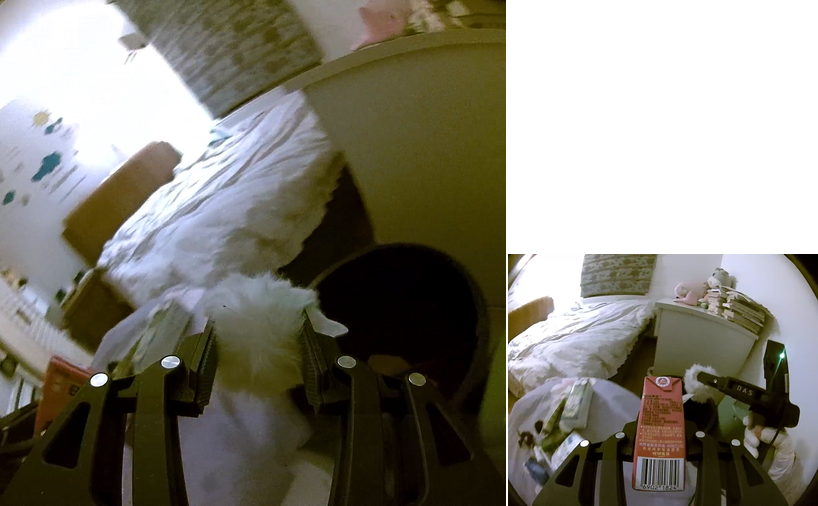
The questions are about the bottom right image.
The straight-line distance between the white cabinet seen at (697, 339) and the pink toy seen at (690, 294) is 37.8 centimeters.
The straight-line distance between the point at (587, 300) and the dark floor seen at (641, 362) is 153.6 centimeters.
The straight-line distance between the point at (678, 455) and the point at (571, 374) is 53.7 centimeters.
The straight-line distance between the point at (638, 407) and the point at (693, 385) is 14.9 centimeters.
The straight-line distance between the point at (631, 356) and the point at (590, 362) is 55.3 centimeters.
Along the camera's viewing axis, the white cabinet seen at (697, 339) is 56.9 centimeters out.
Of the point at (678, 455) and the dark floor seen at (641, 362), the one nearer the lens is the point at (678, 455).
